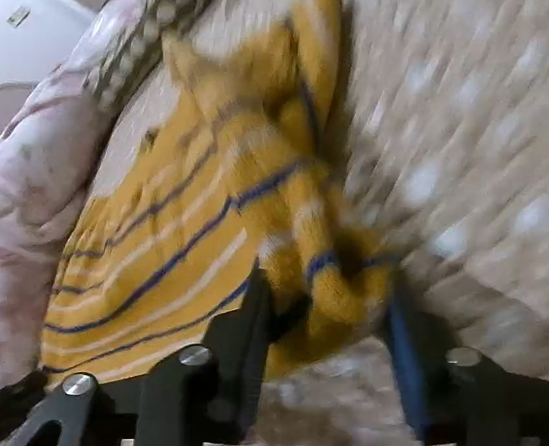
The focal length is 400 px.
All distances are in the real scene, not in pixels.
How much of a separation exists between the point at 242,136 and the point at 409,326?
3.92 inches

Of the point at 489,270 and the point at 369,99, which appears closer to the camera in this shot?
the point at 489,270

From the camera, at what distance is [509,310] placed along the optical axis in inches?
3.92

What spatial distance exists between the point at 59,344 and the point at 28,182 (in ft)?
1.695

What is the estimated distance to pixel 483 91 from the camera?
0.132m

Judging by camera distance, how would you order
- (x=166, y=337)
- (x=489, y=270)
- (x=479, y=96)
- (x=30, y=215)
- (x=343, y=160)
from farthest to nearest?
(x=30, y=215) > (x=166, y=337) > (x=343, y=160) > (x=479, y=96) > (x=489, y=270)

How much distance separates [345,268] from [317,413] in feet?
0.248

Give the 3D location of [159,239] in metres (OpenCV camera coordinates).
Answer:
(-0.077, 0.012, 0.257)

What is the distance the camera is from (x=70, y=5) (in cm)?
227.1

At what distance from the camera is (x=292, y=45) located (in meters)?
0.219

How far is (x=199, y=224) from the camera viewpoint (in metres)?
0.229

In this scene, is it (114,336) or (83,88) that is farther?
(83,88)

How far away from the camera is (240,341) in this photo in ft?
0.297

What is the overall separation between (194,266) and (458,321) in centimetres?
15.0

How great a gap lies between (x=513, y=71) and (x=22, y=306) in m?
0.851

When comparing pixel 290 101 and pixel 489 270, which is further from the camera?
pixel 290 101

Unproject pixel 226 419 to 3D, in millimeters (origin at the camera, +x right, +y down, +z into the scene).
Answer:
(-10, 39, 71)

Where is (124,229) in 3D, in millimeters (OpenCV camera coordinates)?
(-121, 8, 307)

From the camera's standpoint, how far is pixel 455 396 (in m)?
0.069

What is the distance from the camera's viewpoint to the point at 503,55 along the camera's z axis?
12.9 centimetres

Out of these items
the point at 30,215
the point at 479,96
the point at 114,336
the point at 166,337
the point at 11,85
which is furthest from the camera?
the point at 11,85

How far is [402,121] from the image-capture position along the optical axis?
0.530ft

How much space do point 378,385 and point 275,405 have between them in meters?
0.057
